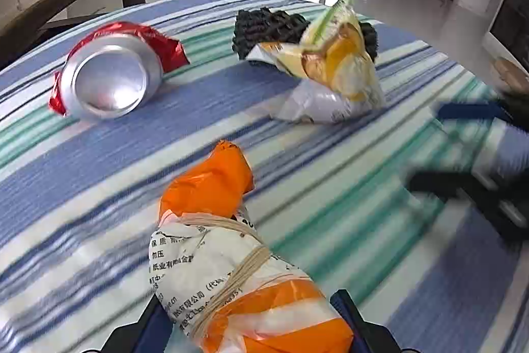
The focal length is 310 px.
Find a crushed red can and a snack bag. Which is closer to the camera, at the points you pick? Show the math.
Crushed red can: pixel (112, 71), depth: about 15.6 cm
Snack bag: pixel (253, 312), depth: about 9.0 cm
Depths: 9.0 < 15.6
Closer to the camera: snack bag
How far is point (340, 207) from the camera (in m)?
0.16
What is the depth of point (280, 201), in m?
0.16
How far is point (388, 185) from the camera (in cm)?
17.4
